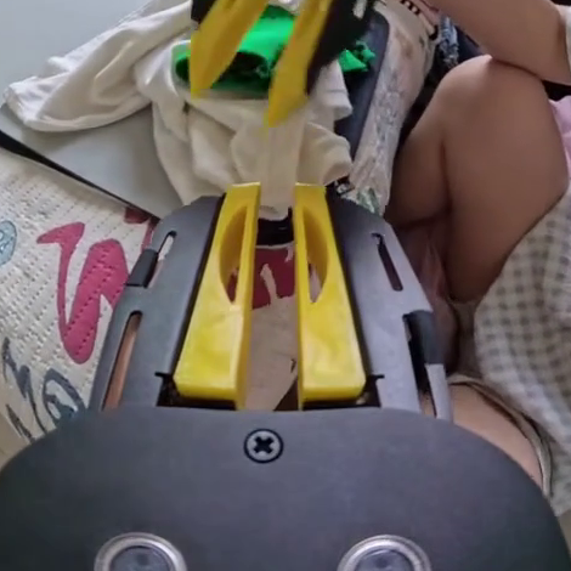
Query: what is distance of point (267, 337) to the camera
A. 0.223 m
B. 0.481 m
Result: A.
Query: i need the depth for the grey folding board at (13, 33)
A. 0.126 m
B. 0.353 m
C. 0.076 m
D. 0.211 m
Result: B.
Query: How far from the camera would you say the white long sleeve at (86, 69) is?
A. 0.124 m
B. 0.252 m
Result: B.
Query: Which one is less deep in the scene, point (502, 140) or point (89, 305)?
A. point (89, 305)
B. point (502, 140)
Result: A.
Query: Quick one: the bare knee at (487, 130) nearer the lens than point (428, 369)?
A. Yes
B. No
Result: B.
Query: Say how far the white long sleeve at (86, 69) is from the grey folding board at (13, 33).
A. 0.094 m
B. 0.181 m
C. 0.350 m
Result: C.
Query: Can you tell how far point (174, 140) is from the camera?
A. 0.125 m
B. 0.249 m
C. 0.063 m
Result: B.
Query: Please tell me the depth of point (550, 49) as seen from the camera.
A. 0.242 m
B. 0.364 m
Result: A.
